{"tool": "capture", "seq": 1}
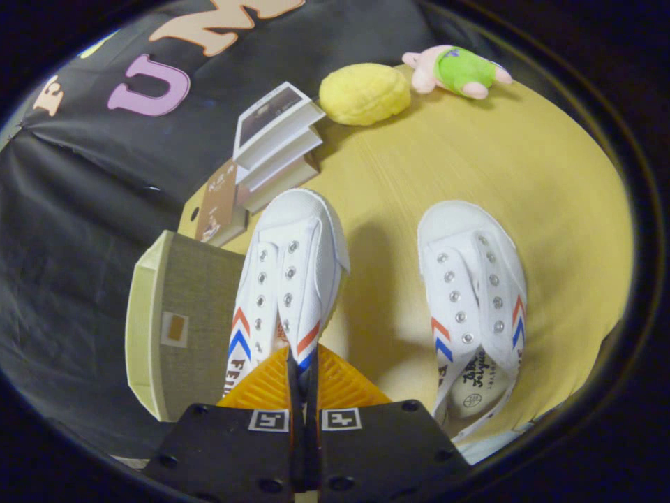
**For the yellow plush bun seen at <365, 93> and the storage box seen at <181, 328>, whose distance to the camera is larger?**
yellow plush bun

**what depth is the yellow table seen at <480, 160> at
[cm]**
23.3

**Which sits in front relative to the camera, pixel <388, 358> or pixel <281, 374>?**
pixel <281, 374>

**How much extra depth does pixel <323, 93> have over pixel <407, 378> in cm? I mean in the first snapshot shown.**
11.4

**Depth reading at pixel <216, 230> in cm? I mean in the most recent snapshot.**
42.8

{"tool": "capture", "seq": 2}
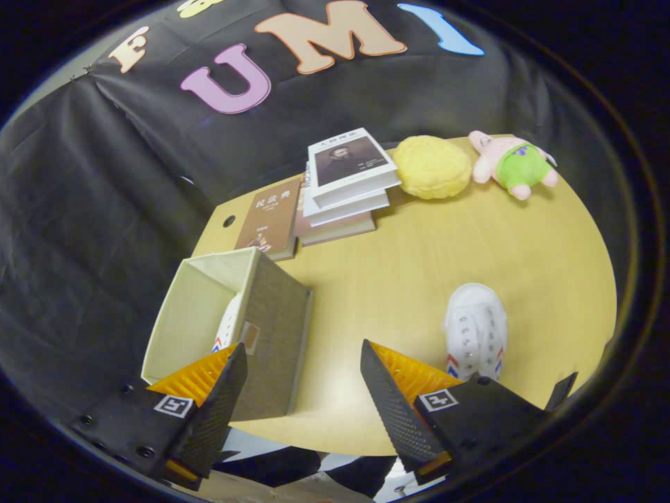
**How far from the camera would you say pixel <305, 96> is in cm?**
59.3

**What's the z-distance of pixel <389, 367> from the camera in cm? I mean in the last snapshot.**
10.7

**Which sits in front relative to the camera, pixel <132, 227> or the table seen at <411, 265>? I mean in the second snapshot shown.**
table seen at <411, 265>

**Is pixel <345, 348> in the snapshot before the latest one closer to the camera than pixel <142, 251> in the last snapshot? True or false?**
true

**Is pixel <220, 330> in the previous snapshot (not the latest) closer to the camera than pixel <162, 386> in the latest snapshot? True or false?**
false

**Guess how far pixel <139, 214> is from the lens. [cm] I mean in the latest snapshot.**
69.3

